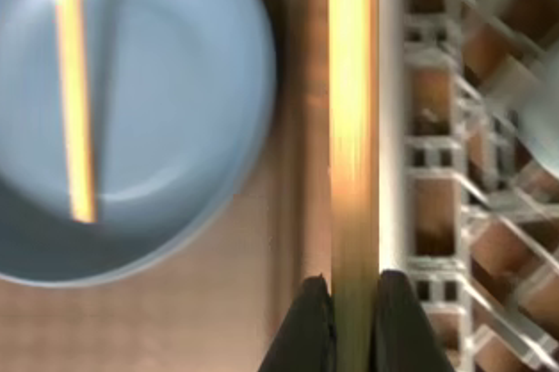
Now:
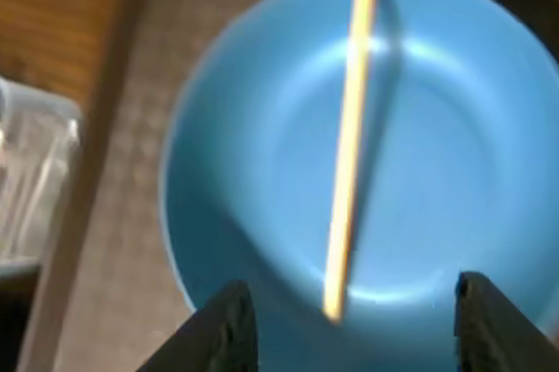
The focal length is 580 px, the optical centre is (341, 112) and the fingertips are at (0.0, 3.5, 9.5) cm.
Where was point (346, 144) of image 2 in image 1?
[71, 74]
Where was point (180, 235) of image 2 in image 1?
out of view
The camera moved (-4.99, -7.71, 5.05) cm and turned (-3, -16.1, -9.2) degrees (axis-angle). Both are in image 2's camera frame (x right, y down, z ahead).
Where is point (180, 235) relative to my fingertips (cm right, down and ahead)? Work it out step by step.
Match in image 1: out of view, so can't triangulate
Depth: about 29.0 cm
Right of the camera = (x - centre x) * depth / focal length = (180 - 341) * 29.0 / 580 = -8.1 cm
Down from the camera = (y - centre y) * depth / focal length = (235 - 112) * 29.0 / 580 = 6.2 cm
Offset = (right, down, depth) - fingertips = (-8.1, 6.2, 29.0) - (0.0, 3.5, 9.5) = (-8.1, 2.7, 19.5) cm
Between the fingers? no
